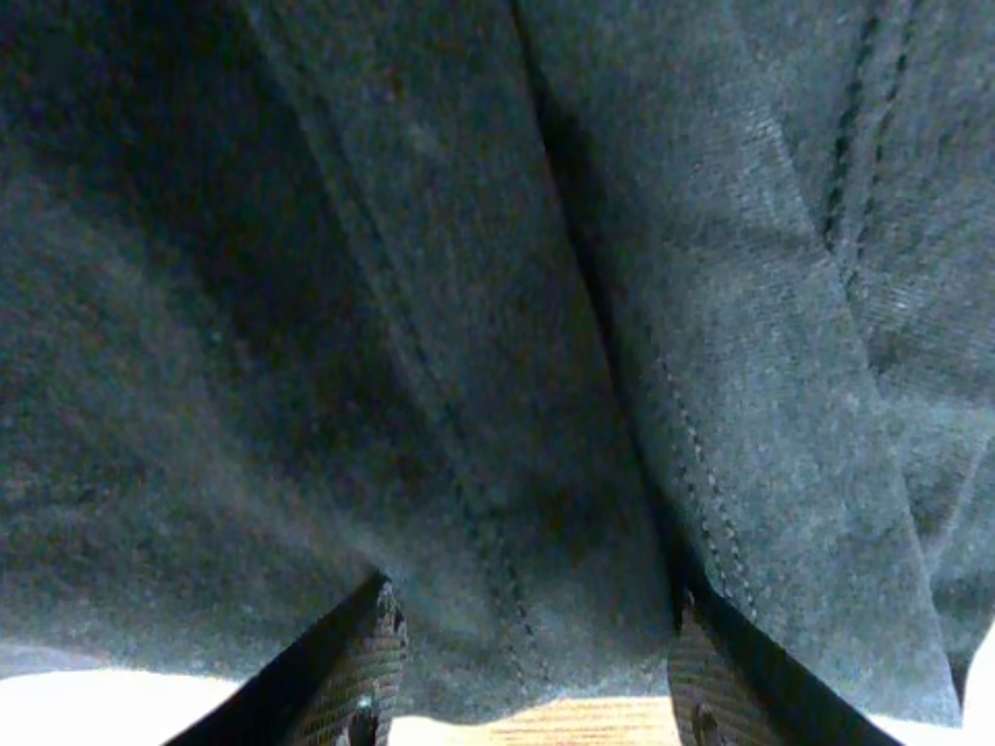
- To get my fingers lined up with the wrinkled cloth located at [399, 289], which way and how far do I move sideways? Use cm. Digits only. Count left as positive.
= +1.5
